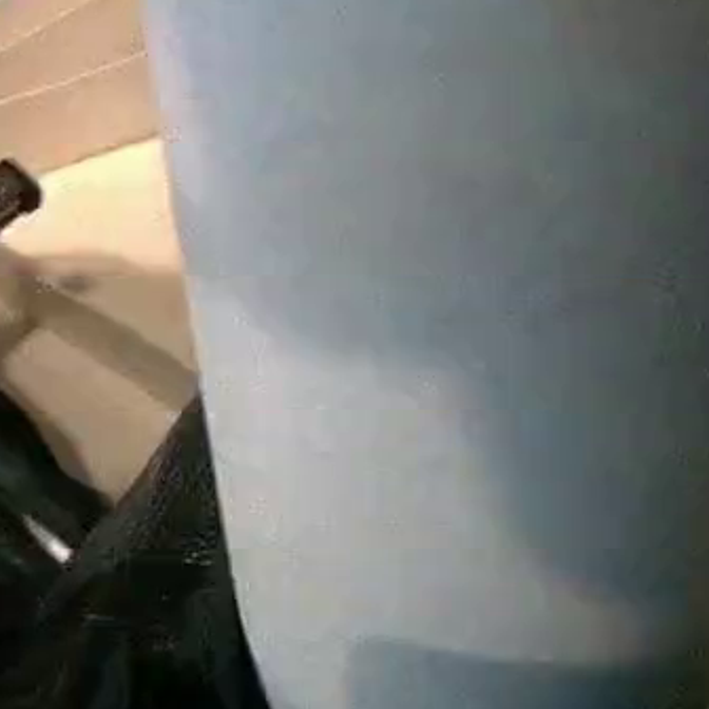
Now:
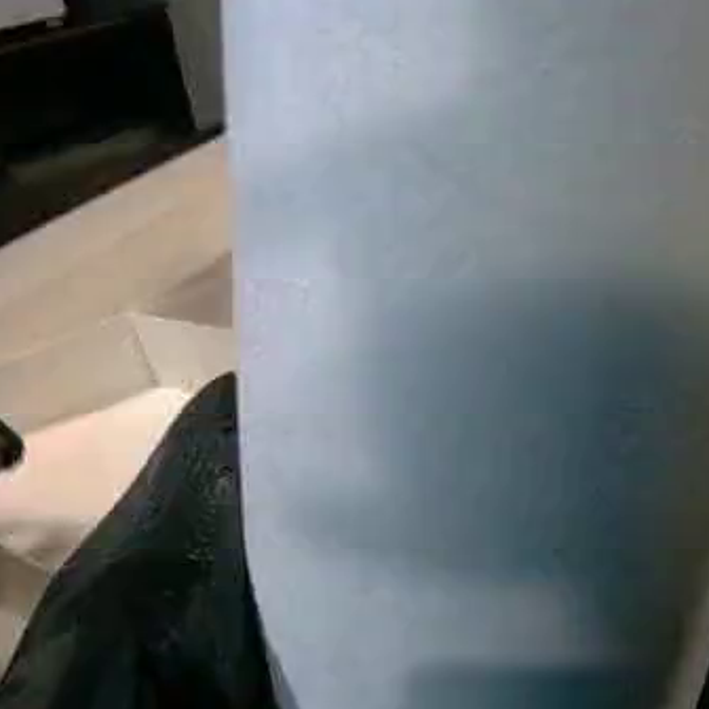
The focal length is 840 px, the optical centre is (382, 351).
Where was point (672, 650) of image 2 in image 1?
on the gripper
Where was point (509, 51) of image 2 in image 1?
out of view
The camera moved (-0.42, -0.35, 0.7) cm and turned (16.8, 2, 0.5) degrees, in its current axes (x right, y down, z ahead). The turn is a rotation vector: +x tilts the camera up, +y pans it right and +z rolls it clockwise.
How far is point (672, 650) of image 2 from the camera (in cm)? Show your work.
Same point in image 1: it moves with the camera, so can't triangulate
Depth by eye ≈ 6.3 cm
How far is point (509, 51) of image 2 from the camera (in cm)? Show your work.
Same point in image 1: out of view, so can't triangulate
Depth by eye ≈ 4.3 cm
